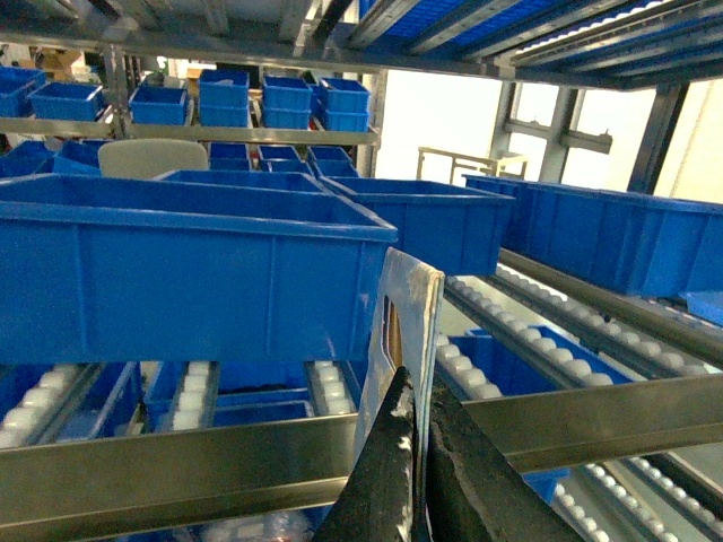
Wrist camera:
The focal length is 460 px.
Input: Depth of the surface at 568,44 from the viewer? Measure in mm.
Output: 1016 millimetres.
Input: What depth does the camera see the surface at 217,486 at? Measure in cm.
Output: 41.3 centimetres.
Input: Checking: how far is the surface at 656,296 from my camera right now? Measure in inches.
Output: 33.0 inches.
